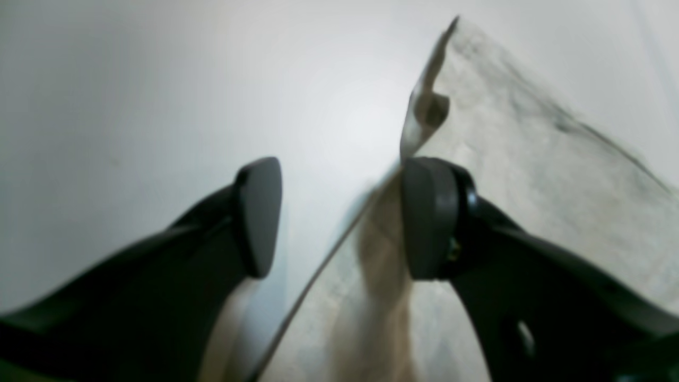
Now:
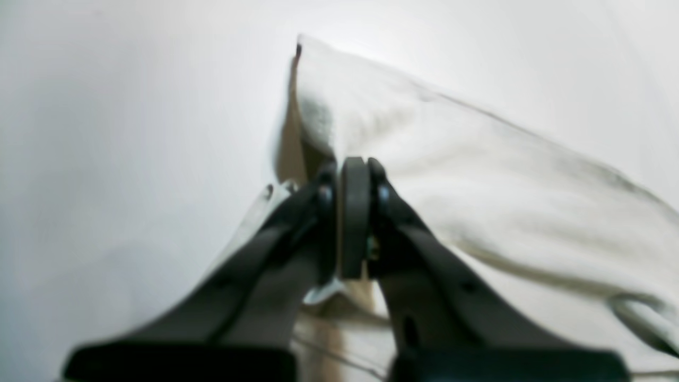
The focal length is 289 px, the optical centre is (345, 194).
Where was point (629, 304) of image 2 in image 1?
out of view
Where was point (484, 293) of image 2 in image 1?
on the gripper
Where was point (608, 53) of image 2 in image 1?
out of view
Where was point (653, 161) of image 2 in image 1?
out of view
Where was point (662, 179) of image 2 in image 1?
out of view
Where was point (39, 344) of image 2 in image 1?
out of view
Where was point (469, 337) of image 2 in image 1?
on the gripper
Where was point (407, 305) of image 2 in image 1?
on the gripper
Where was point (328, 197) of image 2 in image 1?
on the gripper
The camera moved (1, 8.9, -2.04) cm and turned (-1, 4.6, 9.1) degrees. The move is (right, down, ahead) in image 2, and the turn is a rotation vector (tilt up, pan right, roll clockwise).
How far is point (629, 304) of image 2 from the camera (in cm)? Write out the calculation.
Match in image 1: out of view, so can't triangulate
Estimated depth ≈ 18.3 cm
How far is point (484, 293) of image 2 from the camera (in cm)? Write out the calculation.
Match in image 1: it moves with the camera, so can't triangulate
Estimated depth ≈ 6.2 cm
